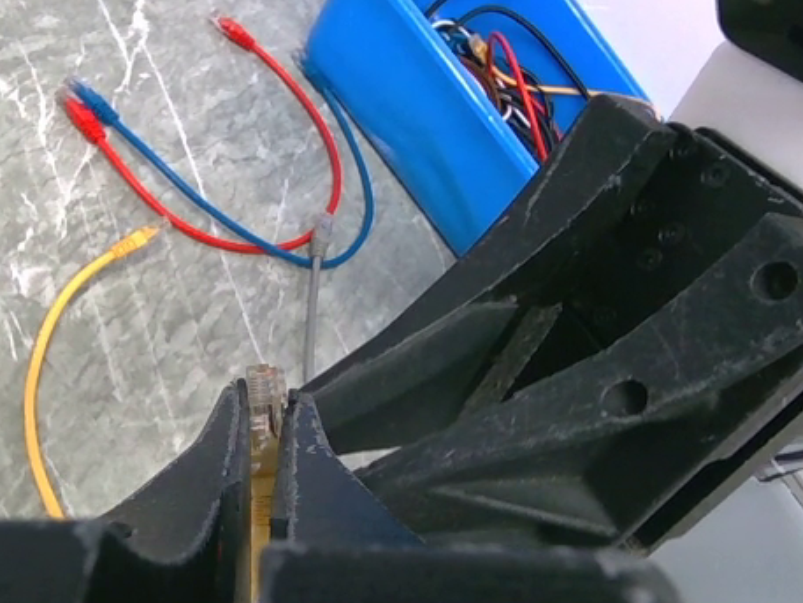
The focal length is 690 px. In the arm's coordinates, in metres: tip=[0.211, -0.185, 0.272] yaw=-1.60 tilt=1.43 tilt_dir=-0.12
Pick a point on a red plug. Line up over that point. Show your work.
Red plug: pixel (81, 116)
Where the gripper would land: (16, 577)
Offset right in the picture ~ -0.024 m (measured in the arm's xy plane; from this camera angle, the point appears right of the landing spot)
Offset up in the picture ~ 0.291 m
Picture right, in the arm's axes = (cos(yaw), sin(yaw)) = (cos(-1.60), sin(-1.60)) = (-0.029, -1.000)
Picture up, in the arm's axes = (-sin(yaw), cos(yaw)) = (1.000, -0.029)
Move = offset right * picture right + offset up * picture up = -0.024 * (-0.029, -1.000) + 0.291 * (1.000, -0.029) = (0.292, 0.016) m
Goal = tip + move = (0.211, -0.185) + (0.292, 0.016) = (0.503, -0.169) m
Length of the move = sqrt(0.292**2 + 0.016**2) = 0.292 m
Lined up before the move (within 0.02 m)? 0.292 >= 0.02, so no
